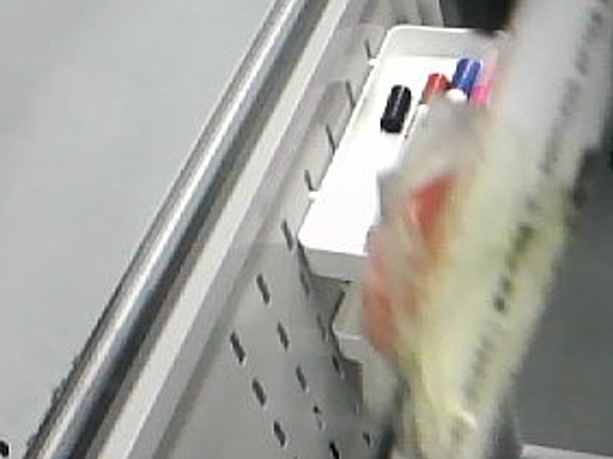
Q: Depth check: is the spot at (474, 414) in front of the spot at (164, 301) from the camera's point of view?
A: yes
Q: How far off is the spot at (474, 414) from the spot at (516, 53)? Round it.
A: 0.05 meters
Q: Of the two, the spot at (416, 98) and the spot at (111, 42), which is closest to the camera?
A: the spot at (111, 42)
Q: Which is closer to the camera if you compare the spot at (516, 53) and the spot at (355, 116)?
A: the spot at (516, 53)
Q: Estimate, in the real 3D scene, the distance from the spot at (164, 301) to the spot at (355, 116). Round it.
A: 0.26 meters
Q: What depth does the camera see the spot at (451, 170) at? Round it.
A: 0.14 meters
